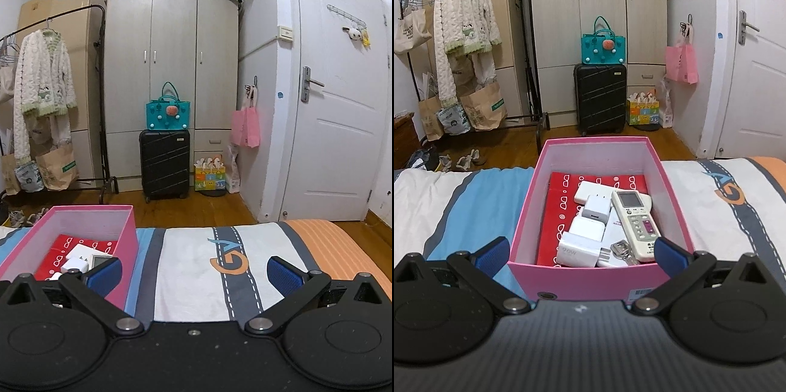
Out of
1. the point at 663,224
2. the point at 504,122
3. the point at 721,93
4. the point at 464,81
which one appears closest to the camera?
the point at 663,224

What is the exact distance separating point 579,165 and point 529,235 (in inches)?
8.27

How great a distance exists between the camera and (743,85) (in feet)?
3.396

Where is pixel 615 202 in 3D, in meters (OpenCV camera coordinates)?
(0.044, 0.010, 0.384)

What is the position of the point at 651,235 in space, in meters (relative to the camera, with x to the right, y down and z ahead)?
(0.095, 0.061, 0.334)

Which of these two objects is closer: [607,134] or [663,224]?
[663,224]

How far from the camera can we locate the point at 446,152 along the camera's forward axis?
1.495 metres

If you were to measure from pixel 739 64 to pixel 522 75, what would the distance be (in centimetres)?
158.4

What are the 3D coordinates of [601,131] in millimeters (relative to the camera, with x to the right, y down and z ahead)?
(88, -487, 1655)

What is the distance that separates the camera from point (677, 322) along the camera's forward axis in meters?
0.051

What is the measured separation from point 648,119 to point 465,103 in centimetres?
140.2

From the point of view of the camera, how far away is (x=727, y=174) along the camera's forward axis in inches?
19.72

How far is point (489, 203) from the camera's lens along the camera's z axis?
462 mm

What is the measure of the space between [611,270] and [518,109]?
1.755 m

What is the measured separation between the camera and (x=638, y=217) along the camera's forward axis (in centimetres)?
35.7

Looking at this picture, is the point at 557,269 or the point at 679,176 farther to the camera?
the point at 679,176

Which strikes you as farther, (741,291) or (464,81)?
(464,81)

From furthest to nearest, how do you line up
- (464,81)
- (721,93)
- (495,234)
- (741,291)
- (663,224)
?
1. (464,81)
2. (721,93)
3. (495,234)
4. (663,224)
5. (741,291)

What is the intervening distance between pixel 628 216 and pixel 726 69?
1247 millimetres

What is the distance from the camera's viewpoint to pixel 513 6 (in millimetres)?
1180

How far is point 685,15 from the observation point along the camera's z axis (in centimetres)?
108.4

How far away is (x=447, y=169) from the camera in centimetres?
131.6

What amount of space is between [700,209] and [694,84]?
1.232 metres
